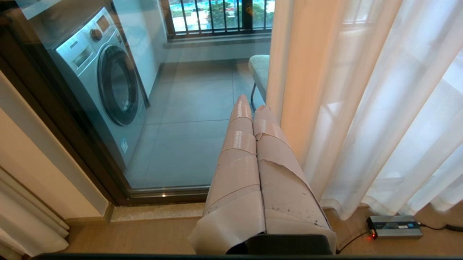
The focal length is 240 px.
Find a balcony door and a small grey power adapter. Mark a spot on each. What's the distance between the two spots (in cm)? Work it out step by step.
Balcony door: pixel (188, 119), depth ≈ 94.4 cm
Small grey power adapter: pixel (394, 227), depth ≈ 116.4 cm
Offset in the image plane ≈ 111.9 cm
Depth offset = 116.4 − 94.4 = 22.0 cm
Total distance = √(offset in the image plane² + depth offset²) = √(111.9² + 22.0²) = 114.0 cm
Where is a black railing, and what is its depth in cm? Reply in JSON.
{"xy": [217, 16], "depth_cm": 65.9}
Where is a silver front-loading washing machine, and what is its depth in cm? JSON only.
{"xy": [105, 79], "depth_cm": 81.2}
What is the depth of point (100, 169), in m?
1.093
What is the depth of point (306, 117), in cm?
68.2
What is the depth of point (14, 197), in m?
0.987
